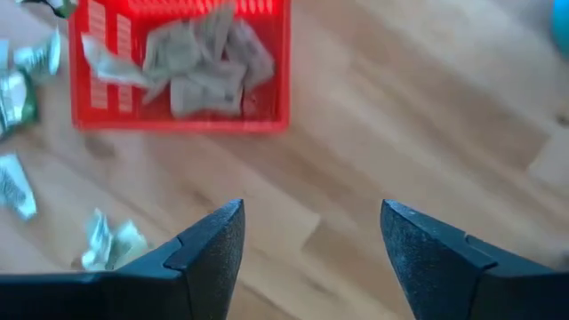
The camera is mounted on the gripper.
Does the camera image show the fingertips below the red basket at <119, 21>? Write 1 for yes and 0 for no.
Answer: 1
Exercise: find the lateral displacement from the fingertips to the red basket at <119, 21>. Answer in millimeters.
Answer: 149mm left
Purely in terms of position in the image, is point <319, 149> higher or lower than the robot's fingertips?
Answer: Higher
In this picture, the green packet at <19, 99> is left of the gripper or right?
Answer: Left
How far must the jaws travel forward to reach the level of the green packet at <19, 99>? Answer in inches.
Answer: 6.5in
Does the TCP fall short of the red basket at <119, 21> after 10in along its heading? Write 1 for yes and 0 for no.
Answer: 0
